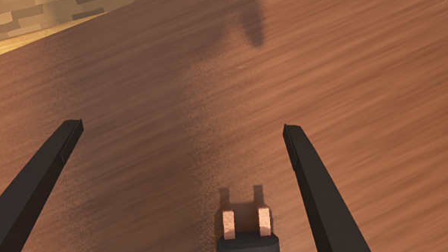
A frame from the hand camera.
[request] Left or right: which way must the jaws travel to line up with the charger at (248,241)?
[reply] Right.
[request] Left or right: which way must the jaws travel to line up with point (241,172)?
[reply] Right.
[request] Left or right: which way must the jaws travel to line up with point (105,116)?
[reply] Left.
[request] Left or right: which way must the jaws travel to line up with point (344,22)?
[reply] Right.
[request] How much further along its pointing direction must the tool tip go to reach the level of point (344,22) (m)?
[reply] 0.095 m.
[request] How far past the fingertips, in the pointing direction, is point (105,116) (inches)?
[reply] 1.8 in.
